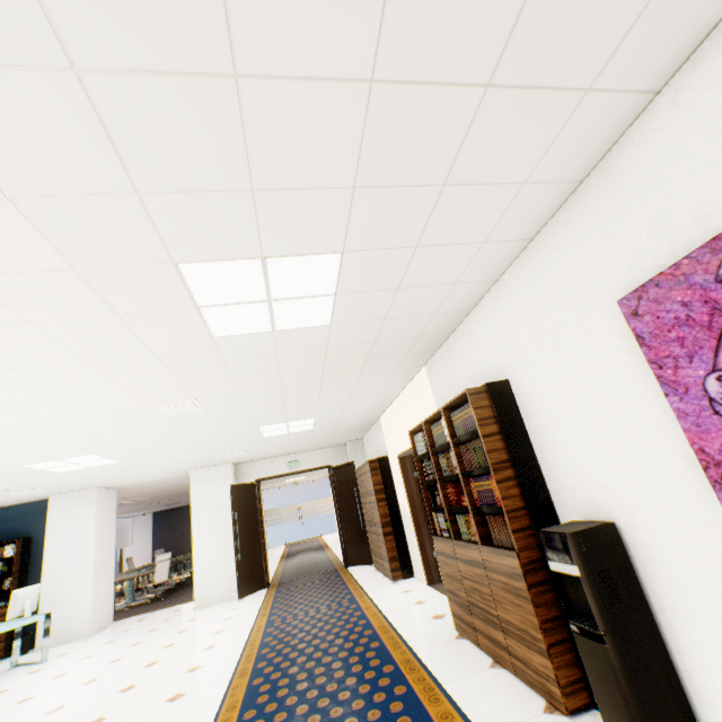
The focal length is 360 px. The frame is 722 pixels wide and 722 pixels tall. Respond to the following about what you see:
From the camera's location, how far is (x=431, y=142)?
5.56ft

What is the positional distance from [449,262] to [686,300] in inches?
54.8

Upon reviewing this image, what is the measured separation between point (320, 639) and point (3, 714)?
3.88 metres

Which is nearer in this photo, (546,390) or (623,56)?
(623,56)

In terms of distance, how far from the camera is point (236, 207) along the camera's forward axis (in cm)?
181

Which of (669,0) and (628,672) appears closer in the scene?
(669,0)

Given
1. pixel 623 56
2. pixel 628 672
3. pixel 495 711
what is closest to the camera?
pixel 623 56

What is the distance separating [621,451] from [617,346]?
2.06 ft

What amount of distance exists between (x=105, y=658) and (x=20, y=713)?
159 cm

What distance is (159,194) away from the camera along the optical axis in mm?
1656

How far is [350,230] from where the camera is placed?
214 cm

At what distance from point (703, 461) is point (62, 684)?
7.71 metres

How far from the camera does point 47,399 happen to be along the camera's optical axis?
3471 mm

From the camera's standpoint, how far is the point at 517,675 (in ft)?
9.16

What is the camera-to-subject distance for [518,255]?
9.09ft

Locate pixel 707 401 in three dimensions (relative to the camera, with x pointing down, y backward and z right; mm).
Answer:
(179, -1611, 1548)

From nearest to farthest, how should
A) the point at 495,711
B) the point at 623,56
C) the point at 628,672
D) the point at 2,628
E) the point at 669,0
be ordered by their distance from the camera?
the point at 669,0 < the point at 623,56 < the point at 628,672 < the point at 495,711 < the point at 2,628

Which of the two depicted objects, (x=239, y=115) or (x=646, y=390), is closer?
(x=239, y=115)

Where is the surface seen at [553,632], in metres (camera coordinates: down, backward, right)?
(1.83, -2.44, 1.30)

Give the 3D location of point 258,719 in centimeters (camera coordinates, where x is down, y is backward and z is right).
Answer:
(300, -303, -86)

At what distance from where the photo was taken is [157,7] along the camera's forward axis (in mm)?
1074

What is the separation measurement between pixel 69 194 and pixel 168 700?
16.0 feet

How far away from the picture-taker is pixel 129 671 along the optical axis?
4.89 metres
